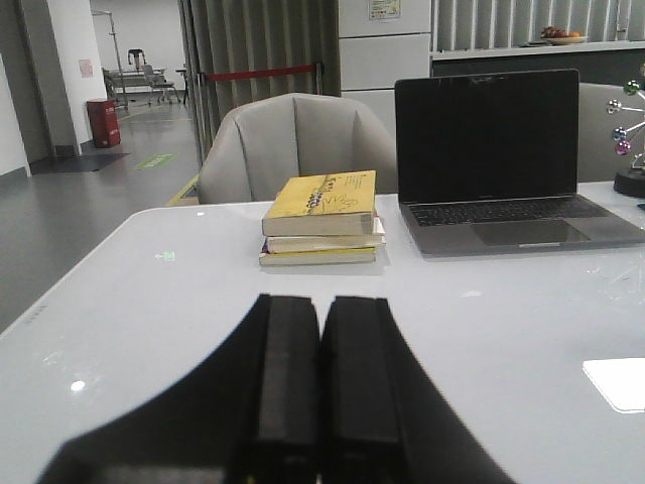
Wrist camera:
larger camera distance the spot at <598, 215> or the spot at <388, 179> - the spot at <388, 179>
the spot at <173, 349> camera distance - 48.8 centimetres
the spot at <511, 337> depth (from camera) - 47.0 centimetres
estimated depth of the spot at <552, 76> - 82.6 centimetres
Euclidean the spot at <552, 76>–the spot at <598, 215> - 24.7 centimetres
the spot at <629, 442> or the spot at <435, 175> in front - the spot at <629, 442>
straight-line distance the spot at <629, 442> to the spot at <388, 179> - 82.9 centimetres
